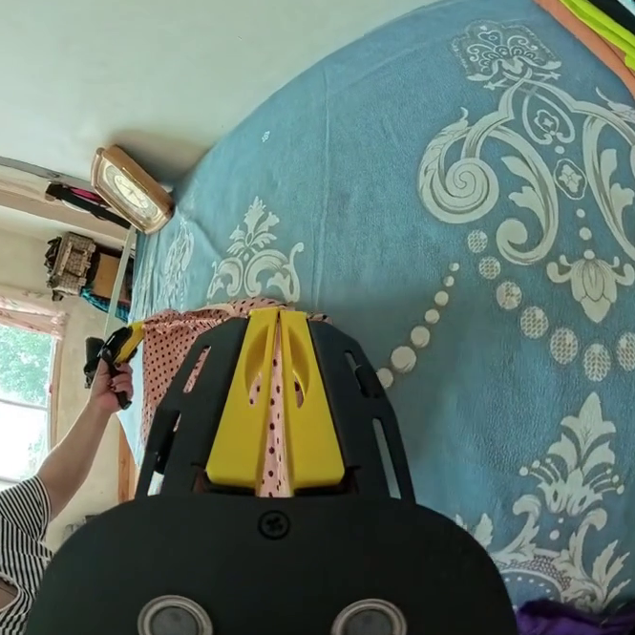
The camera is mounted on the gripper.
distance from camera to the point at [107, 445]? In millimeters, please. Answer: 2486 millimeters from the camera.
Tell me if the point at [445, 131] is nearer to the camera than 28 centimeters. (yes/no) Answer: Yes.
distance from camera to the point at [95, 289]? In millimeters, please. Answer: I'd estimate 1853 millimeters.
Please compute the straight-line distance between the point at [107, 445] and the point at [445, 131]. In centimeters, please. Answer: approx 399.5 centimeters
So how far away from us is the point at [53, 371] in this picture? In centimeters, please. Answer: Its depth is about 200.8 centimeters.
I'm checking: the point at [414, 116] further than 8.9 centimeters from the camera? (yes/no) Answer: Yes.
